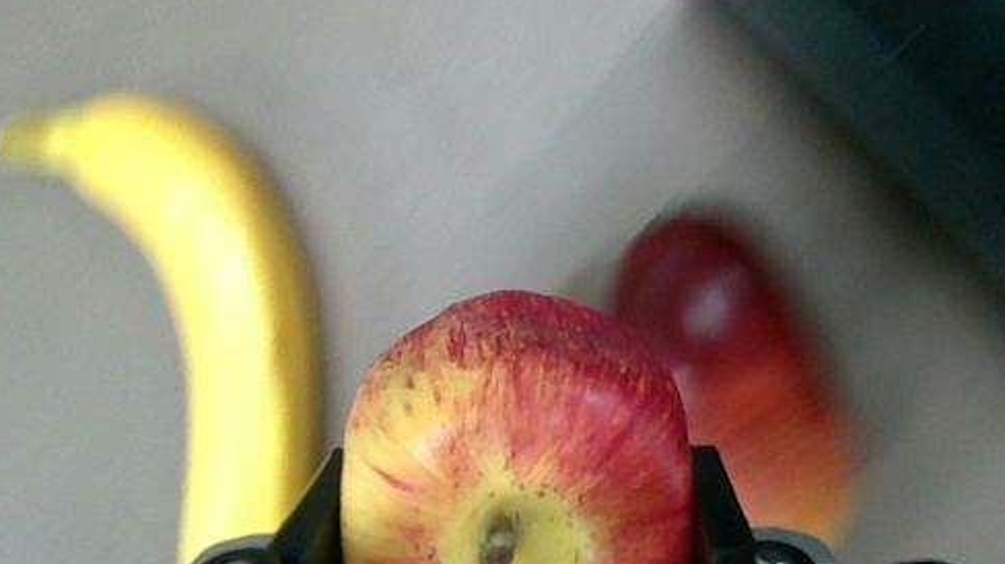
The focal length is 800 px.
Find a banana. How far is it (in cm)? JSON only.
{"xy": [151, 161], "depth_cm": 25.6}
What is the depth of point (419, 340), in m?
0.146
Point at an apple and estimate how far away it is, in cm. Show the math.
Location: (517, 476)
Edge pixels: (342, 478), (690, 478)
Apparent size = 690 - 342 = 348 px
Physical size: about 6.0 cm
Depth = focal length * physical size / apparent size = 800 * 6.0 / 348 = 13.8 cm
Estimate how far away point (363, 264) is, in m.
0.285
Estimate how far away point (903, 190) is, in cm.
28.3
